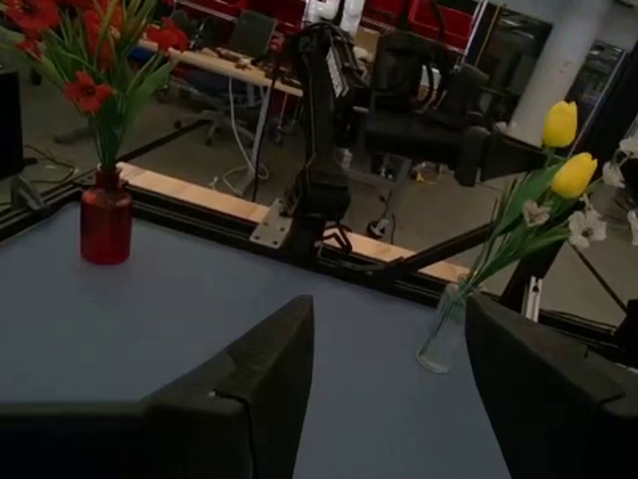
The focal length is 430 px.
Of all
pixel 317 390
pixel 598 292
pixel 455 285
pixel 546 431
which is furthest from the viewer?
pixel 598 292

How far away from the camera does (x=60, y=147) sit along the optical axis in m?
2.871

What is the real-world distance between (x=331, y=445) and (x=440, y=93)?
1.274ft

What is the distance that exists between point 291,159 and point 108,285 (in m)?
3.181

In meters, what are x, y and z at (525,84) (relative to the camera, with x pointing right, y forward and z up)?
(2.208, 4.421, 1.656)

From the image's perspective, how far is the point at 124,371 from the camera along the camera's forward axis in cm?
45.1

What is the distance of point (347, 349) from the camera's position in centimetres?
56.1

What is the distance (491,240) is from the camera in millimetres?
476

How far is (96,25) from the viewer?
0.425 meters

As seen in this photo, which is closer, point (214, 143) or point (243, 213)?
point (243, 213)

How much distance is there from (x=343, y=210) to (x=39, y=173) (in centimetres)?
243.6

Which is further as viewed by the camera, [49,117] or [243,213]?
[49,117]

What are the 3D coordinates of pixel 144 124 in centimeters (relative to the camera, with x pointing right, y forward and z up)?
(-138.6, 355.9, 91.8)

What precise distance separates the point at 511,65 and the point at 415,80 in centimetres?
470.1

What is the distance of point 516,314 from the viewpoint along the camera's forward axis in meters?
0.091

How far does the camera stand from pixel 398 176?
337.1 cm

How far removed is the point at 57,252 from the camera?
0.593 meters
